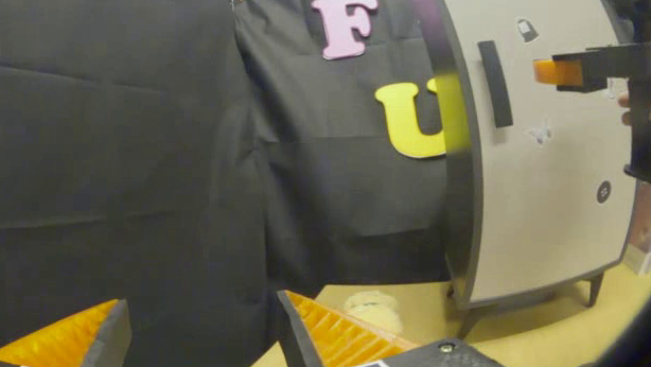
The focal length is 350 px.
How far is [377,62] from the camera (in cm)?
147.8

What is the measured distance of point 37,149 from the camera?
0.614 meters

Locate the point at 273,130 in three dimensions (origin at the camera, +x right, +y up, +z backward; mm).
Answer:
(-234, 268, -1500)

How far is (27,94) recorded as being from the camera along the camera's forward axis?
1.895ft

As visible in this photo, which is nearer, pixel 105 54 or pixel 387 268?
pixel 105 54

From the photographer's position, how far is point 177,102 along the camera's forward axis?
3.691 feet

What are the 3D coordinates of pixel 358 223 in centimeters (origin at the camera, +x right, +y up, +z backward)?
(14.6, -18.7, -141.5)

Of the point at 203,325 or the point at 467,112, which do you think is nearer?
the point at 467,112

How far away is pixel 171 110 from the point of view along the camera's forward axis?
3.584 ft

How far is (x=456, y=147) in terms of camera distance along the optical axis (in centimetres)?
75.0

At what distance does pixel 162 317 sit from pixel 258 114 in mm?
1069

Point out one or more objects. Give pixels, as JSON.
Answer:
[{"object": "light wooden tabletop", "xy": [531, 339]}]

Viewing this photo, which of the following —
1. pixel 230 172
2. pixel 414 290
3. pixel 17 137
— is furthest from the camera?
pixel 230 172

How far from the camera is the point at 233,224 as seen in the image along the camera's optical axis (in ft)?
4.330

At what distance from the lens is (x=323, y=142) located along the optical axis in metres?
1.465

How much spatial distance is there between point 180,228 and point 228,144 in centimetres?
47.5

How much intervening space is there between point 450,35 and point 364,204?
931 mm

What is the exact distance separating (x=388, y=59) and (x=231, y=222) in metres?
1.059
